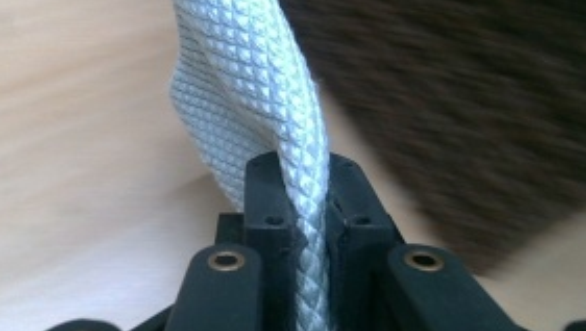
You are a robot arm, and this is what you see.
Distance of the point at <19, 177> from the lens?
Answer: Approximately 159 mm.
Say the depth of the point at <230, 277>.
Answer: Its depth is about 68 mm.
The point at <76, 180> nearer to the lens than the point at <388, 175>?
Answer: Yes.
